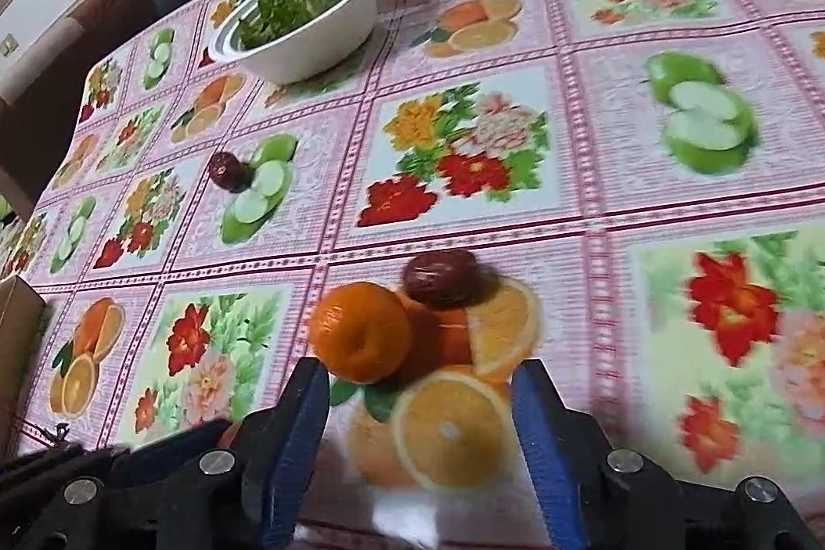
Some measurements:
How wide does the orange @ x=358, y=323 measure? 3.5 cm
